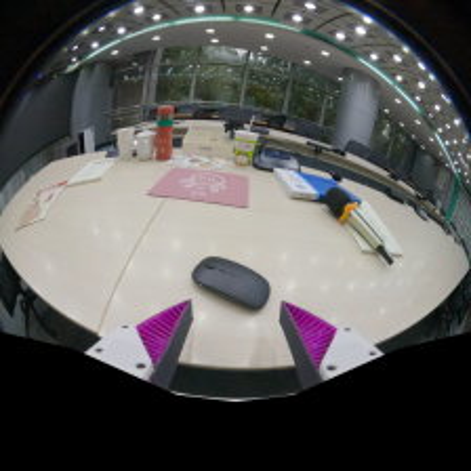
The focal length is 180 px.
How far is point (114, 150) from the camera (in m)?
0.66
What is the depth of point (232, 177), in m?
0.56
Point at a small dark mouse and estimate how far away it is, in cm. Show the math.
Location: (223, 276)
Edge pixels: (198, 265), (267, 295)
Size in the image = √((267 - 198)² + (295 - 265)²) = 75 px
Actual size ≈ 10.3 cm
Depth = focal length · actual size / size in the image = 180 · 10.3 / 75 = 24.7 cm
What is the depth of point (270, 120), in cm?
250.9
